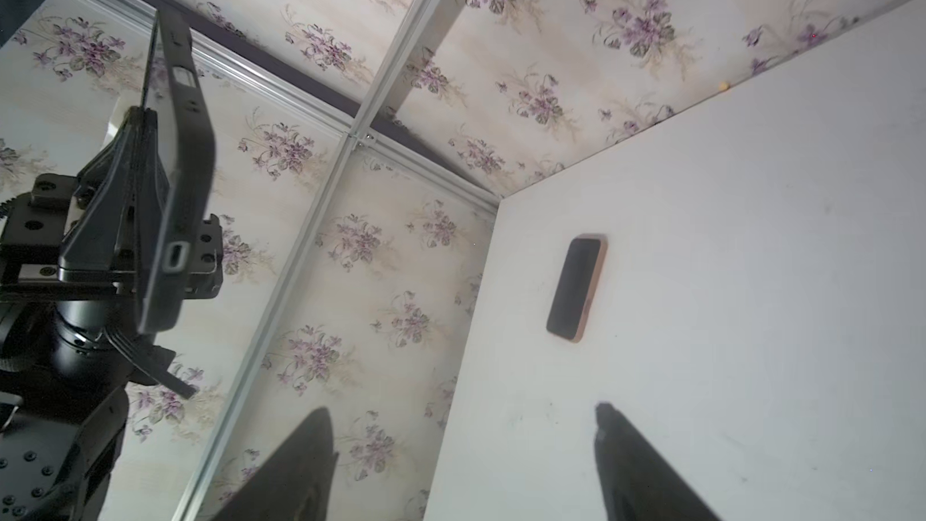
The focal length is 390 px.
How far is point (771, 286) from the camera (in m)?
0.368
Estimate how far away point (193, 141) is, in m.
0.109
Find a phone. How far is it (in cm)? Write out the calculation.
Position in the image: (584, 262)
Edge pixels: (562, 337), (591, 235)
Span in the image = sqrt((591 - 562)^2 + (337 - 235)^2) = 106 px
Real span: about 15.2 cm
Depth = focal length * real span / span in the image = 390 * 15.2 / 106 = 55.9 cm
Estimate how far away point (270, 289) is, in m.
0.743
